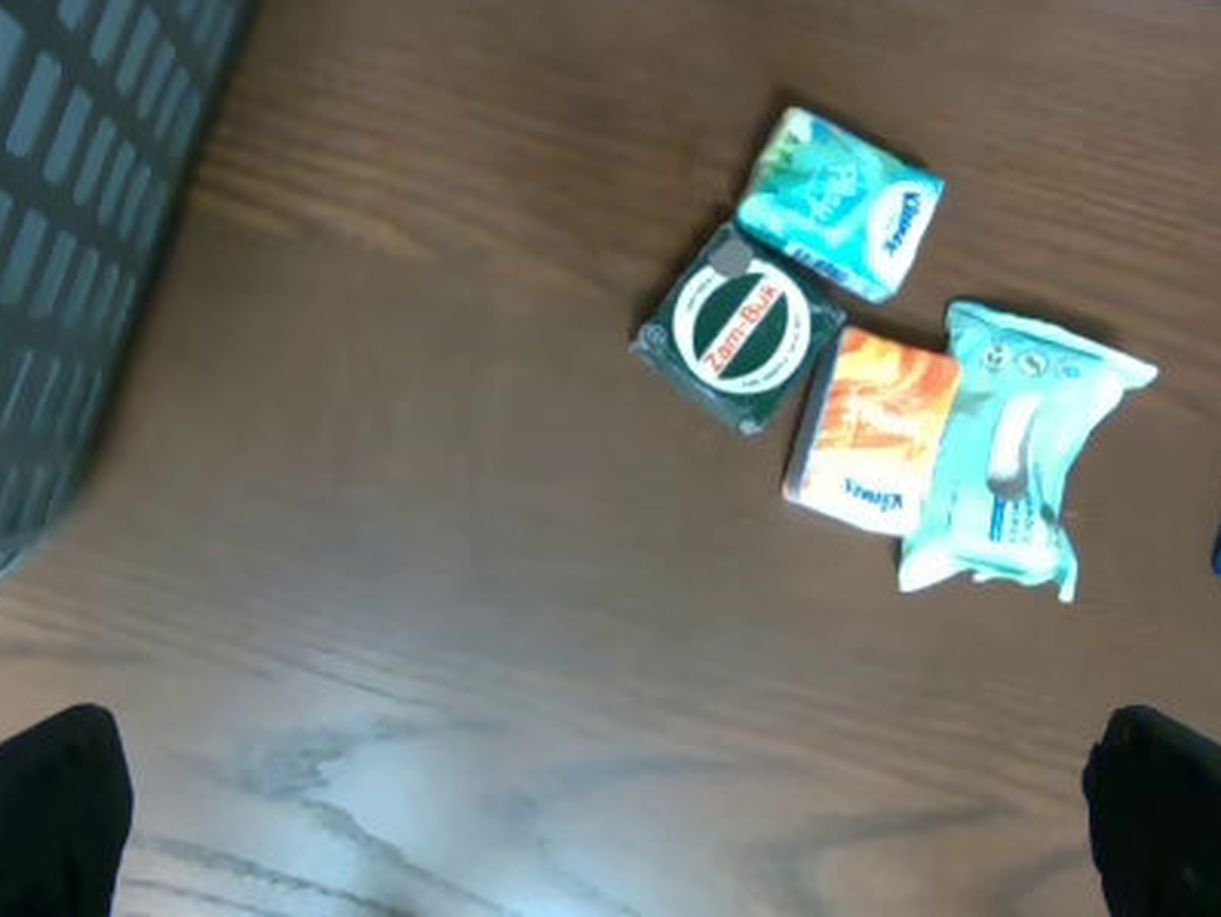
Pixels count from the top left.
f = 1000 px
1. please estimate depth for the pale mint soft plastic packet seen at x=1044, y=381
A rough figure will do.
40 centimetres
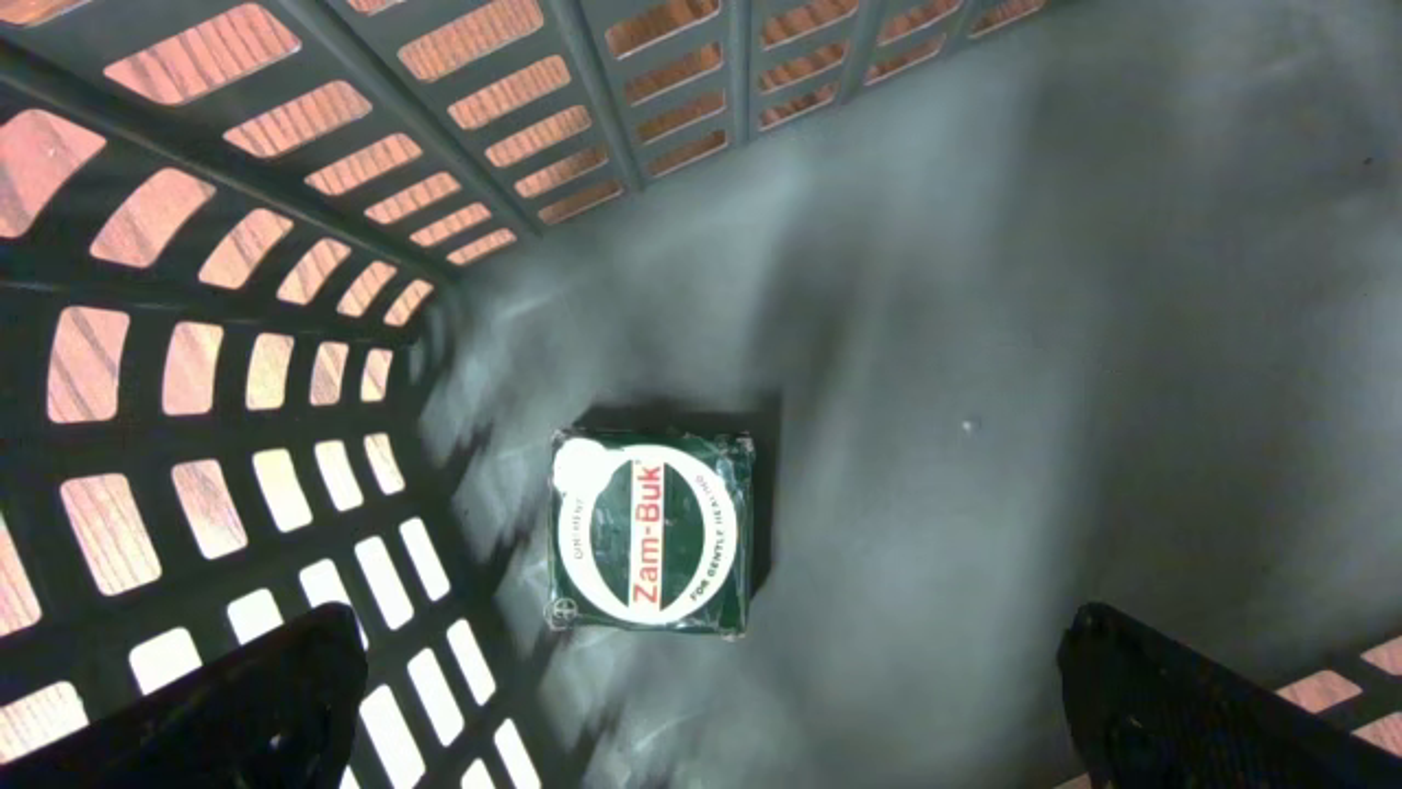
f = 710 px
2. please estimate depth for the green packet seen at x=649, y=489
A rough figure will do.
22 centimetres
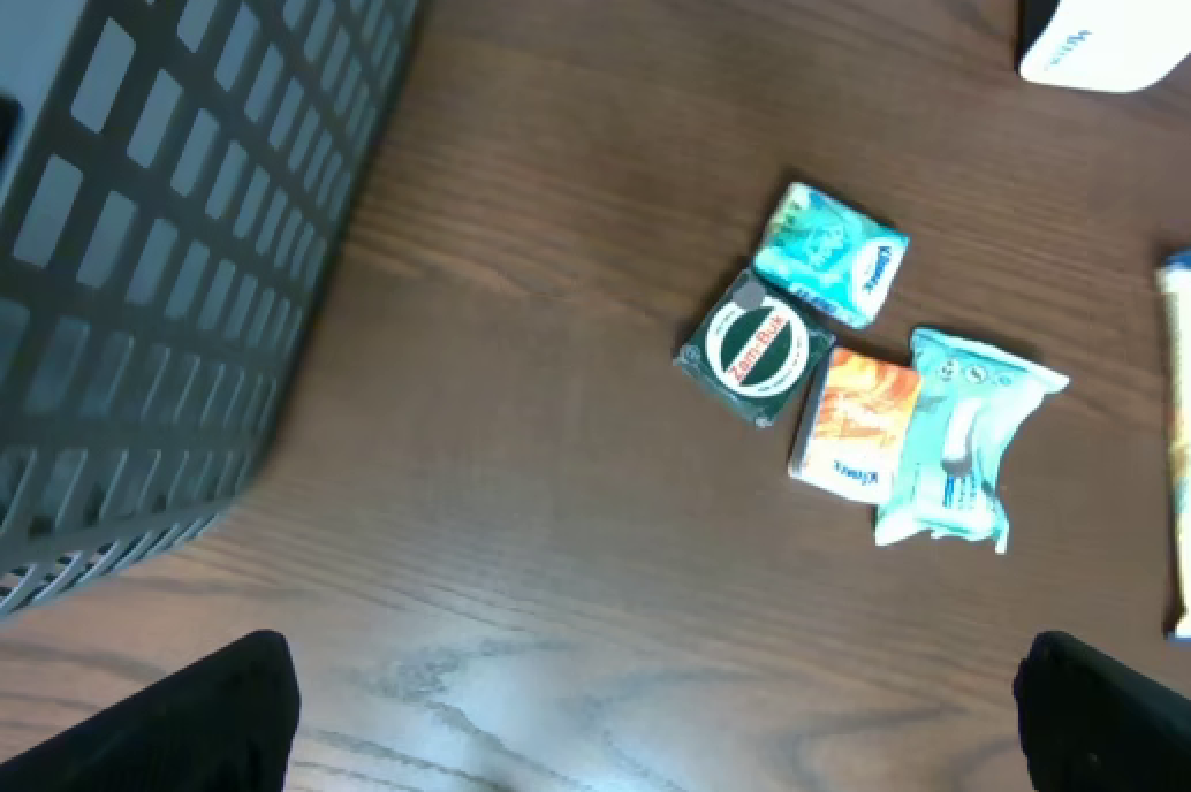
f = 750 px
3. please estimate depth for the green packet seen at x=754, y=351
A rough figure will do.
40 centimetres
